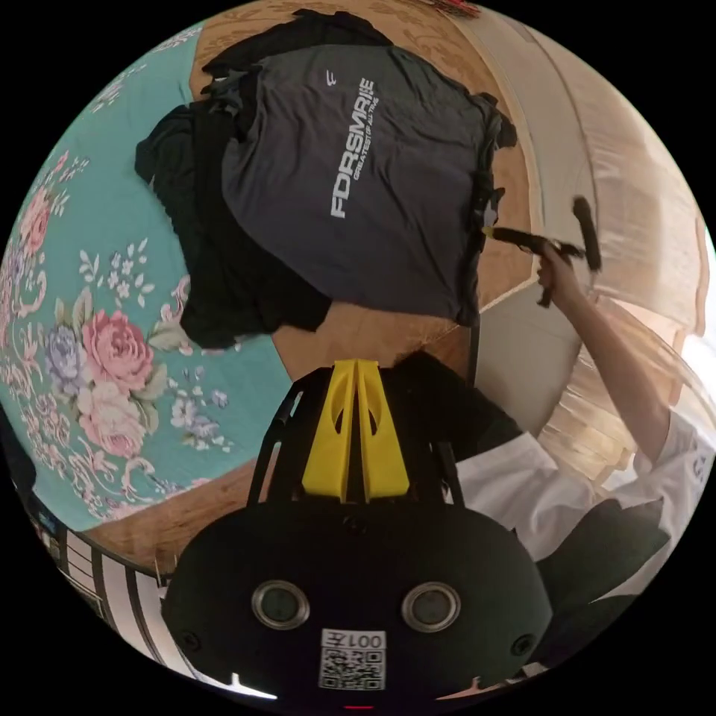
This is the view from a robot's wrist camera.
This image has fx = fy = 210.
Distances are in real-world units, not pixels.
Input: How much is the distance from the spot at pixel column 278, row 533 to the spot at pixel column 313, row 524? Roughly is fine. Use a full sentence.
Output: The spot at pixel column 278, row 533 and the spot at pixel column 313, row 524 are 1 centimeter apart.
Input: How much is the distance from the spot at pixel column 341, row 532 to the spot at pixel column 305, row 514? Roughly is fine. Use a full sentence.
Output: The spot at pixel column 341, row 532 and the spot at pixel column 305, row 514 are 1 centimeter apart.
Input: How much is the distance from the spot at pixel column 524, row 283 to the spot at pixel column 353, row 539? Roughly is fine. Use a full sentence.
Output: The spot at pixel column 524, row 283 and the spot at pixel column 353, row 539 are 79 centimeters apart.
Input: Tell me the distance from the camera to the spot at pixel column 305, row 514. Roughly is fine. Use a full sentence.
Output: The camera's distance to the spot at pixel column 305, row 514 comes out to 5 centimeters.
